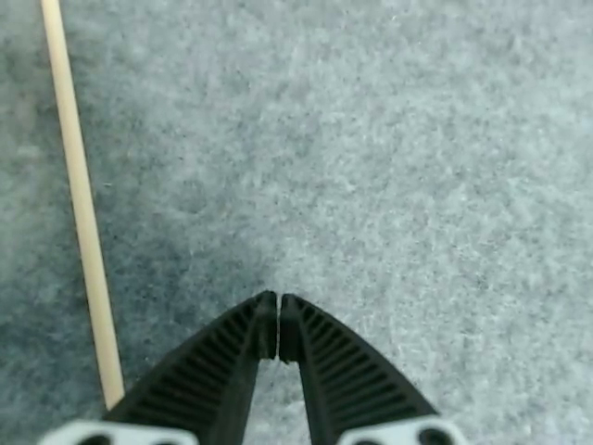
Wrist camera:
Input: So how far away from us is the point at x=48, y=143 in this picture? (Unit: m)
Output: Around 0.143 m.
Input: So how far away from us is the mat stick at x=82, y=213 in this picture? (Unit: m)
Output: Around 0.138 m.
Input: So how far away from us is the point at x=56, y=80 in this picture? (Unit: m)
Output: Around 0.149 m.
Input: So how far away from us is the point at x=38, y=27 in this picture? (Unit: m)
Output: Around 0.153 m.
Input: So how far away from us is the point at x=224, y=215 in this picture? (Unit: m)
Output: Around 0.145 m.
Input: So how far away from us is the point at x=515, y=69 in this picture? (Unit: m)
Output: Around 0.177 m.
